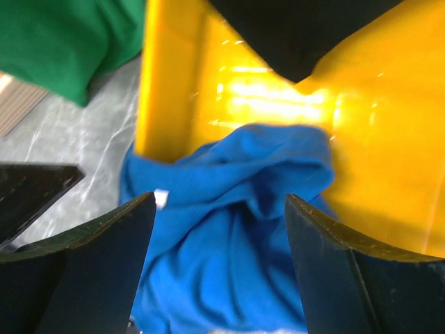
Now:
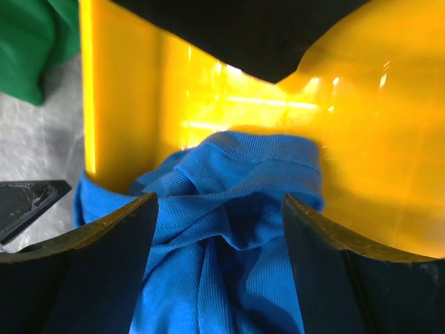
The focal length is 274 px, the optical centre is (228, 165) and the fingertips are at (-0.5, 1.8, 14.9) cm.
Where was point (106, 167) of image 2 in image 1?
[152, 148]
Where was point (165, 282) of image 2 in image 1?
[202, 238]
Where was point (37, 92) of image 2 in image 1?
[84, 94]
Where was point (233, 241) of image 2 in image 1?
[259, 208]
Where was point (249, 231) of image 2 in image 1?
[271, 202]
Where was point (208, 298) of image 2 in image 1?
[239, 250]
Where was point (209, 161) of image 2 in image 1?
[240, 143]
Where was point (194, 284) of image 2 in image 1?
[227, 241]
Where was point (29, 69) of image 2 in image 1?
[84, 74]
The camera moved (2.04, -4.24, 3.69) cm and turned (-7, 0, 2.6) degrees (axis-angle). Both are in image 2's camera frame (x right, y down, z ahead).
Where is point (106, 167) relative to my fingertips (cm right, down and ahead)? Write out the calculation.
Match in image 1: (152, 148)
Lens distortion: small
Corrected for the turn = (152, 148) rotated by (7, 0, -2.6) degrees = (149, 118)
Disparity in y = 118 − 167 = -49 px
Pixels from centre = 118 − 165 = -47 px
Depth = (focal length × move down − pixels from centre × move ahead) / disparity = (274 × (-4.24) − (-47) × 3.69) / (-49) = (-1161.76 − (-173.43)) / (-49) = -988.33 / (-49) = 20.2 cm
Right of the camera = (x − centre x) × depth / focal length = (106 − 228) × 20.2 / 274 = -9.0 cm
Down from the camera = (y − centre y) × depth / focal length = (167 − 165) × 20.2 / 274 = 0.1 cm
From the fingertips = (right, down, depth) − fingertips = (-9.0, 0.1, 20.2) − (-0.5, 1.8, 14.9) = (-8.5, -1.7, 5.3) cm
Between the fingers? no
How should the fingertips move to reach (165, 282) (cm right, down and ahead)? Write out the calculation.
Match in image 1: (202, 238)
Lens distortion: small
Corrected for the turn = (202, 238) rotated by (7, 0, -2.6) degrees = (205, 204)
Disparity in y = 204 − 282 = -78 px
Pixels from centre = 204 − 165 = 39 px
Depth = (focal length × move down − pixels from centre × move ahead) / disparity = (274 × (-4.24) − 39 × 3.69) / (-78) = (-1161.76 − 143.91) / (-78) = -1305.67 / (-78) = 16.7 cm
Right of the camera = (x − centre x) × depth / focal length = (165 − 228) × 16.7 / 274 = -3.8 cm
Down from the camera = (y − centre y) × depth / focal length = (282 − 165) × 16.7 / 274 = 7.1 cm
From the fingertips = (right, down, depth) − fingertips = (-3.8, 7.1, 16.7) − (-0.5, 1.8, 14.9) = (-3.3, 5.3, 1.8) cm
Between the fingers? no
